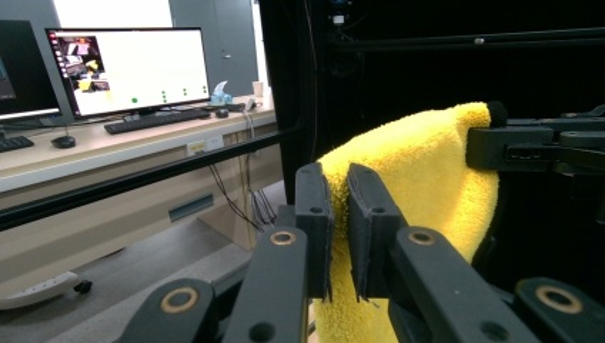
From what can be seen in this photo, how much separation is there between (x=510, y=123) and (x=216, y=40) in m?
4.844

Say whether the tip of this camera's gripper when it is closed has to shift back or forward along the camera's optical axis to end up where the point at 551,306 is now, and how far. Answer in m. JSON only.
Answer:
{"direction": "back", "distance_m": 0.061}

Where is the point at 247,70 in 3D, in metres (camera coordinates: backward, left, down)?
(-4.944, 0.858, -1.604)

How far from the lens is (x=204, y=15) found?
4.244 meters

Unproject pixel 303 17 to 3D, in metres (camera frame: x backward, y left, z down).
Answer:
(-1.160, -0.008, -0.577)

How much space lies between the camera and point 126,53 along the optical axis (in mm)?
1335

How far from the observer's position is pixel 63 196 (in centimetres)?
75.5

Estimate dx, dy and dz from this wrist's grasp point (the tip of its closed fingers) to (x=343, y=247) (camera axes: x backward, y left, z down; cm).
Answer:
(1.3, -0.3, 1.8)

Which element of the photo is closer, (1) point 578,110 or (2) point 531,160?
(2) point 531,160

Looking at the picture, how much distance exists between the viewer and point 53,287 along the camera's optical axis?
134.5 cm

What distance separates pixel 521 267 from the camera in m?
1.075

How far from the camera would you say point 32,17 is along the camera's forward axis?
4.285 ft

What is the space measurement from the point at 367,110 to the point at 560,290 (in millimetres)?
1303

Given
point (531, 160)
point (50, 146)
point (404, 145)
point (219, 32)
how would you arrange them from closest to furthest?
point (404, 145) → point (531, 160) → point (50, 146) → point (219, 32)

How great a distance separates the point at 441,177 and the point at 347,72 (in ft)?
3.923

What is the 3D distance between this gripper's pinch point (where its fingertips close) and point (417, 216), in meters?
0.069

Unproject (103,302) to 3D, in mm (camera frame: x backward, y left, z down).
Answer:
(-1365, 881, 585)

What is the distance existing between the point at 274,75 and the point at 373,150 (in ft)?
3.804

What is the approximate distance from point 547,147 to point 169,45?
1578 mm

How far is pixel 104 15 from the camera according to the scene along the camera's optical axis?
9.707 feet

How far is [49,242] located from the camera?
1034mm

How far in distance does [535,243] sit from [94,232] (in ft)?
5.053

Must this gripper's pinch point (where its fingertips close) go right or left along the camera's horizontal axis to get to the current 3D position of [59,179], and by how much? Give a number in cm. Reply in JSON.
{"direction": "left", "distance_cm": 78.6}

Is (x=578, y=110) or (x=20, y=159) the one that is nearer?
(x=578, y=110)

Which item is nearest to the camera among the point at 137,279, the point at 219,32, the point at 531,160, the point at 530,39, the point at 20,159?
the point at 531,160

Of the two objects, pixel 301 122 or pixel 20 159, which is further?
pixel 301 122

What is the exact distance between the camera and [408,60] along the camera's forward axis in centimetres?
111.3
